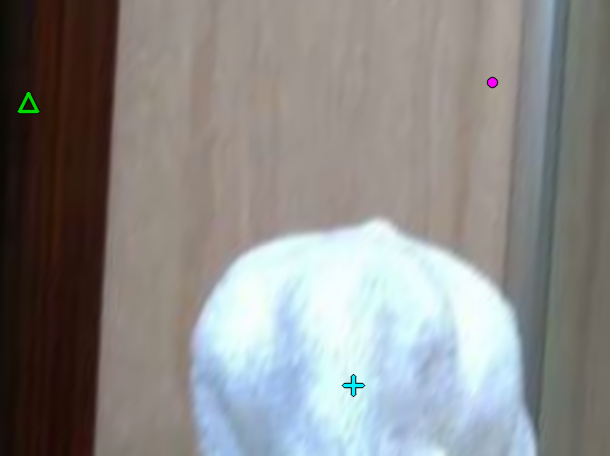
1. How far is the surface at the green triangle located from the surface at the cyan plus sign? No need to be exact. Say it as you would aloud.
seventeen inches
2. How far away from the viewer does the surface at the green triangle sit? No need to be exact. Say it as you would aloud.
twenty-three inches
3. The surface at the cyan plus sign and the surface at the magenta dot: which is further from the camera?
the surface at the magenta dot
